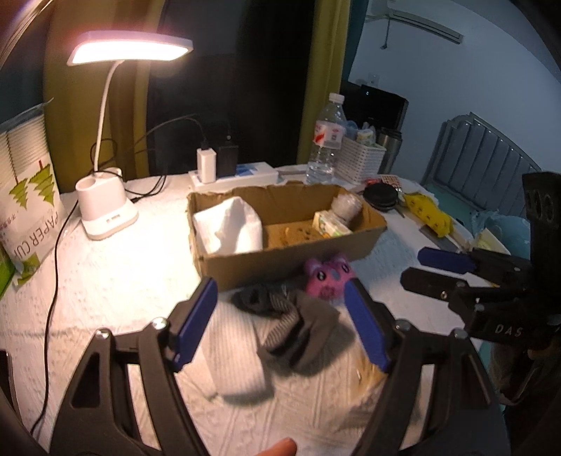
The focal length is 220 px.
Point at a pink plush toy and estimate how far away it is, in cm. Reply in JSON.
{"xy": [330, 276], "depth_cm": 24.1}
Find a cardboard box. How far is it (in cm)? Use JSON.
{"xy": [281, 206], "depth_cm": 34.5}
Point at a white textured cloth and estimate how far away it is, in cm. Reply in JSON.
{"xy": [127, 279], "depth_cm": 21.5}
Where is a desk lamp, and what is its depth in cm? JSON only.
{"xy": [106, 208], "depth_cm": 27.3}
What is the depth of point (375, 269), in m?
0.310
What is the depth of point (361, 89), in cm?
158.1
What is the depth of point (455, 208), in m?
1.406
